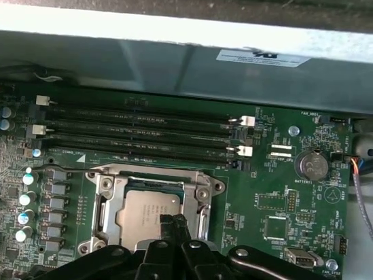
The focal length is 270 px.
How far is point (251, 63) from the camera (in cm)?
10.2
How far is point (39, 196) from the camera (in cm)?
19.9
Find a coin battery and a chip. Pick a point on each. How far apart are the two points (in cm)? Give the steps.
Coin battery: pixel (309, 166), depth: about 19.1 cm
Chip: pixel (145, 206), depth: about 18.9 cm
Gap across the image: about 12.1 cm
Depth gap = 19.1 - 18.9 = 0.2 cm
Total distance = sqrt(gap across the image^2 + depth gap^2) = sqrt(12.1^2 + 0.2^2) = 12.1 cm
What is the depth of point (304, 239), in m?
0.20
